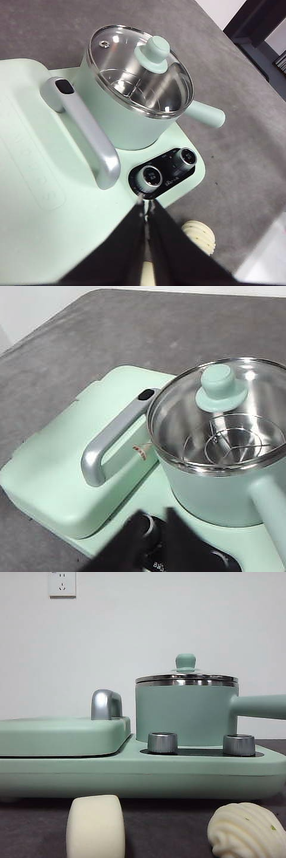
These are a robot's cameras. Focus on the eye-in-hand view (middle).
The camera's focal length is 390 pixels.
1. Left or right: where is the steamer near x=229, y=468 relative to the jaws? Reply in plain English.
That's right.
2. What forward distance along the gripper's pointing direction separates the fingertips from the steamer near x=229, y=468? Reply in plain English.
Roughly 7.5 inches.
